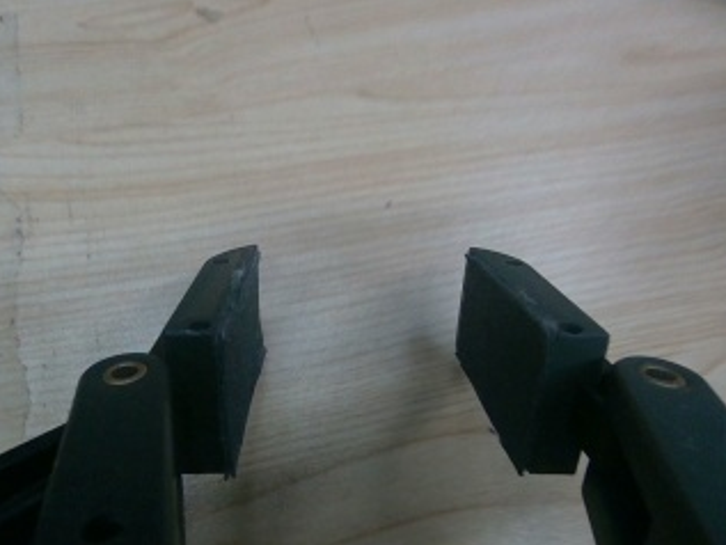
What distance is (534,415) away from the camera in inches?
2.95

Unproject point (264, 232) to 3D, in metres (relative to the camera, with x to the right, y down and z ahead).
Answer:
(-0.025, -0.010, 0.123)

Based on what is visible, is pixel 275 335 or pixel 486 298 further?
pixel 275 335

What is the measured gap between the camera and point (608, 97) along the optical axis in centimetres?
15.9

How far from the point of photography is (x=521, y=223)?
13.3 centimetres

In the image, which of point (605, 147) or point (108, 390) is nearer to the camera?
point (108, 390)

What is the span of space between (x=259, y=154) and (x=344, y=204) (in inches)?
1.10

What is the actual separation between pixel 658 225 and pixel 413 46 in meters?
0.089

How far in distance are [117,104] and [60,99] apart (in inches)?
0.66

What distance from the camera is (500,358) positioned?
8.4 cm

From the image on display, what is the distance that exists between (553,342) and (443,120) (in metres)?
0.093

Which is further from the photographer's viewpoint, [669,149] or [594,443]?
[669,149]

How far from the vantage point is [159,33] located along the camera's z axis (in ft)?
0.497

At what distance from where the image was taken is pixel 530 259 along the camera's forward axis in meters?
0.128

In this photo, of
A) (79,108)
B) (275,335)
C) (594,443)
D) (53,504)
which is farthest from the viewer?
(79,108)

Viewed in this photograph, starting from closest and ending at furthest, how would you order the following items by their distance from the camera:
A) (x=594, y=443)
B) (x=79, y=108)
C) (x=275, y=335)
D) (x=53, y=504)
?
1. (x=53, y=504)
2. (x=594, y=443)
3. (x=275, y=335)
4. (x=79, y=108)

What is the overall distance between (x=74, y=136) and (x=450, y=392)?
11.9 centimetres

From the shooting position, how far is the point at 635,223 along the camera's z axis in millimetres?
137

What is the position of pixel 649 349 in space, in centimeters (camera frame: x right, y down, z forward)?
(6.5, 1.8, 12.0)

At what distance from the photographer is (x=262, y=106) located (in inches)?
5.60

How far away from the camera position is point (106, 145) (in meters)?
0.130

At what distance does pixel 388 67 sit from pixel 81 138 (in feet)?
0.304

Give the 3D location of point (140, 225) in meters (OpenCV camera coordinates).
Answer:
(-0.056, -0.012, 0.120)
